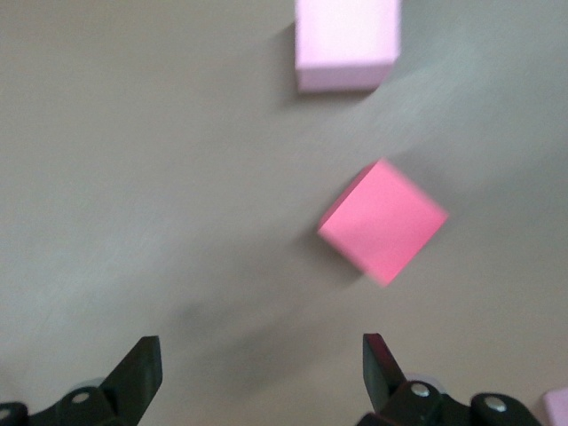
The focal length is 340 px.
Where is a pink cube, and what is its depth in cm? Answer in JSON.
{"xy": [348, 39], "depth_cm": 21.6}
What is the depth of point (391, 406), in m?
0.10
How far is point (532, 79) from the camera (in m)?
0.26
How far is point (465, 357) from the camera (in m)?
0.29
